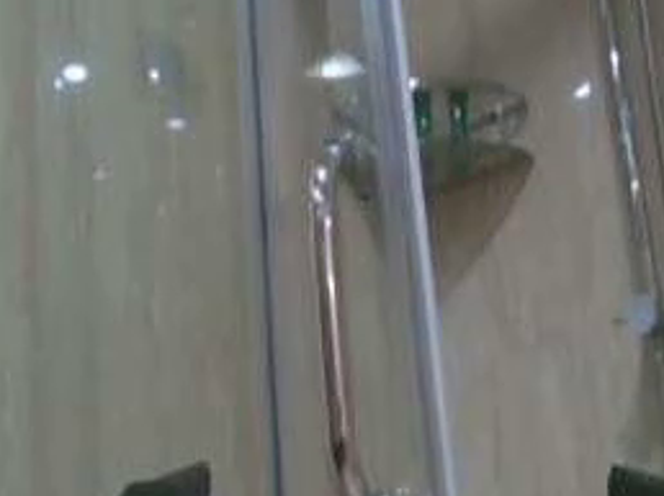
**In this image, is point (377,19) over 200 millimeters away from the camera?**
Yes

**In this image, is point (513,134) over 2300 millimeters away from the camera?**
No

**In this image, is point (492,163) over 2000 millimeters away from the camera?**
No

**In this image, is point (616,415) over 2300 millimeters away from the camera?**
No

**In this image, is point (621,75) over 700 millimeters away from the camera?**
Yes

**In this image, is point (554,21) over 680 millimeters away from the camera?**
Yes

